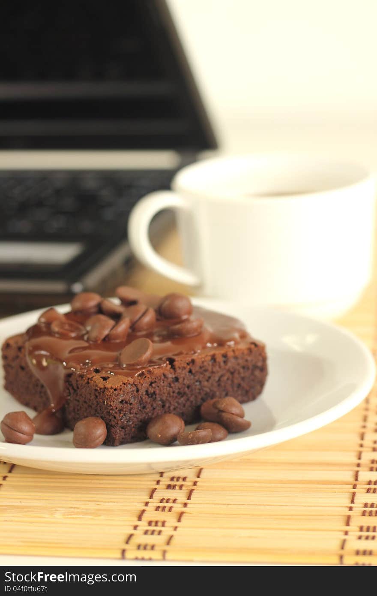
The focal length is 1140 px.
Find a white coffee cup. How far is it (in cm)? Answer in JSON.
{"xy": [267, 231], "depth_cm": 47.5}
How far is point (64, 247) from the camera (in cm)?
50.7
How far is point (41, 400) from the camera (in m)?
0.412
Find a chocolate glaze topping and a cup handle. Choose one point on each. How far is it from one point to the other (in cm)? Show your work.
Chocolate glaze topping: pixel (108, 353), depth: about 39.5 cm
Cup handle: pixel (143, 239), depth: about 49.9 cm
Gap in the image plane: about 4.6 cm
Depth gap = 49.9 - 39.5 = 10.4 cm
Total distance = sqrt(gap in the image plane^2 + depth gap^2) = sqrt(4.6^2 + 10.4^2) = 11.4 cm
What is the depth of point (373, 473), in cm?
37.8
